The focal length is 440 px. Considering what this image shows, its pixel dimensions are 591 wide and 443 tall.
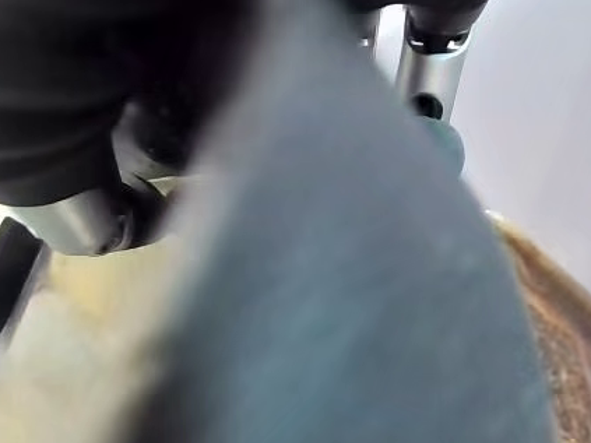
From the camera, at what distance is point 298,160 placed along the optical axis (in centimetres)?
7.9

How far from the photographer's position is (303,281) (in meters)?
0.074

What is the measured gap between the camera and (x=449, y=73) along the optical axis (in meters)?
0.115

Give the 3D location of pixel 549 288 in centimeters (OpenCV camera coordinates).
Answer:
(6.4, 1.7, 10.9)

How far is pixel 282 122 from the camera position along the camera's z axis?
7.8 cm

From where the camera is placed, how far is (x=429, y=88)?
4.65 inches

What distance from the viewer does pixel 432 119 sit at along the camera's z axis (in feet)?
0.370

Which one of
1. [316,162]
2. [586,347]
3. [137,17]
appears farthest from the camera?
[586,347]

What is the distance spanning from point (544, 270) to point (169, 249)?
94mm

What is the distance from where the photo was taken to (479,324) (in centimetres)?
8.1

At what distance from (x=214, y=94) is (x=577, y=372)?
10.1cm

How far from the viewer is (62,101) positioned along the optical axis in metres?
0.064

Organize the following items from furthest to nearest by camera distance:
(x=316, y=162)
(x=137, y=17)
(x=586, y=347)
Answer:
1. (x=586, y=347)
2. (x=316, y=162)
3. (x=137, y=17)

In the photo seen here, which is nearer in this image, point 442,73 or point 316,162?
point 316,162

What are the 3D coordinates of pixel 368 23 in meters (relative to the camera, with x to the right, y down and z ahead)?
(0.014, -0.037, 0.082)

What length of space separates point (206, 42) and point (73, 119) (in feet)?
0.077

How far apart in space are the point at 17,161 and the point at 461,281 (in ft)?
0.258

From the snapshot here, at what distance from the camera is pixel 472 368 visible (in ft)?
0.253

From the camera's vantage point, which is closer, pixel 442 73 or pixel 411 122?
pixel 411 122

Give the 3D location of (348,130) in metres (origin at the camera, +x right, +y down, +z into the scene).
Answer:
(0.010, -0.017, 0.081)

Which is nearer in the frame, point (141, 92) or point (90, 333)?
point (141, 92)

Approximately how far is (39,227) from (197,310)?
40 mm

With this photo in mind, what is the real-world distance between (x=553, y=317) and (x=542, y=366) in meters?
0.022
